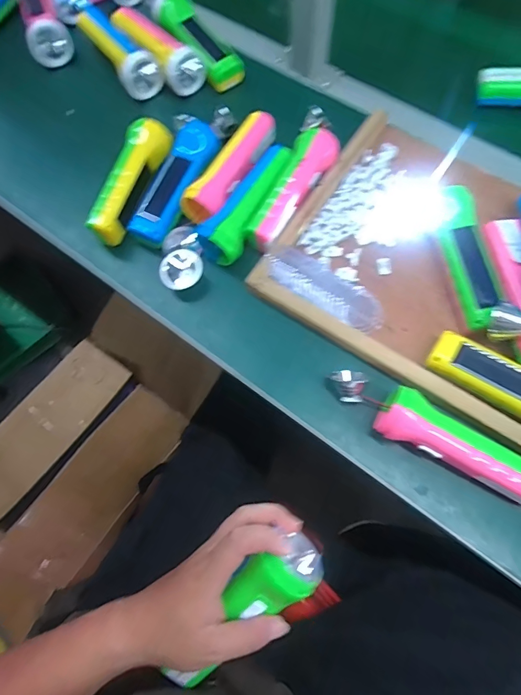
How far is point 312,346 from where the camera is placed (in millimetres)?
436

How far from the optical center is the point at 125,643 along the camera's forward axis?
285mm

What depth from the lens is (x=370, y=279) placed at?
448 mm

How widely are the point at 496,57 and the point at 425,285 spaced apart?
1.922 feet

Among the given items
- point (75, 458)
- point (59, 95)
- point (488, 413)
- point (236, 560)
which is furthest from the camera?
point (75, 458)

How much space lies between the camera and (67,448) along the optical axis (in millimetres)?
811

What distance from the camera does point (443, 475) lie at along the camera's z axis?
0.390 m

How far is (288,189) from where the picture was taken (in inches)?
17.81

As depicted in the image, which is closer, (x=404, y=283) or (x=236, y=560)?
(x=236, y=560)

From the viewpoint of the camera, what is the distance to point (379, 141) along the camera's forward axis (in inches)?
19.78

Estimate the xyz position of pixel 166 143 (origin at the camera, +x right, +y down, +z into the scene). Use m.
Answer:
(-0.119, -0.258, 0.500)

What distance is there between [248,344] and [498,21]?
2.452 feet

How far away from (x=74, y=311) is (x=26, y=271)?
18.1 centimetres

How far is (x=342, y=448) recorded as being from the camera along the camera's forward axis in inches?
15.80

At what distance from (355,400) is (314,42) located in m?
0.476

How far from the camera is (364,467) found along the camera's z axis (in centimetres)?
39.2

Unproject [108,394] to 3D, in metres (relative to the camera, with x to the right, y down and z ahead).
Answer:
(-0.331, 0.102, 0.859)

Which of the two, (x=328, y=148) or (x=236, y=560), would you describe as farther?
(x=328, y=148)

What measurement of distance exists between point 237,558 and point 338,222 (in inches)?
14.63

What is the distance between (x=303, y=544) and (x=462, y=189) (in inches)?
15.29

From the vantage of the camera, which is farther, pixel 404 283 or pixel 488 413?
pixel 404 283

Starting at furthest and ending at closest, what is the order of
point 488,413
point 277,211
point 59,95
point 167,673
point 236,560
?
point 59,95
point 277,211
point 488,413
point 167,673
point 236,560

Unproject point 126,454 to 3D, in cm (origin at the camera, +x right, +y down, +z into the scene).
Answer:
(-25.9, 20.6, 76.0)
